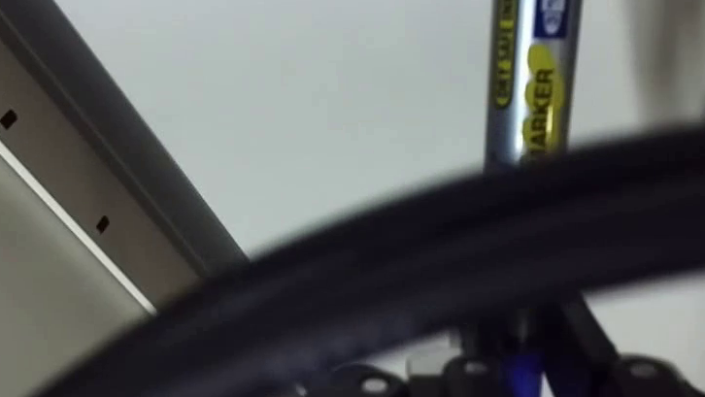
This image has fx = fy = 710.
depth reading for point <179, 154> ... 439mm.
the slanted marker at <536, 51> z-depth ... 141mm.
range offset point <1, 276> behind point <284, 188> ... 74mm.
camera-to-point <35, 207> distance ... 539mm.
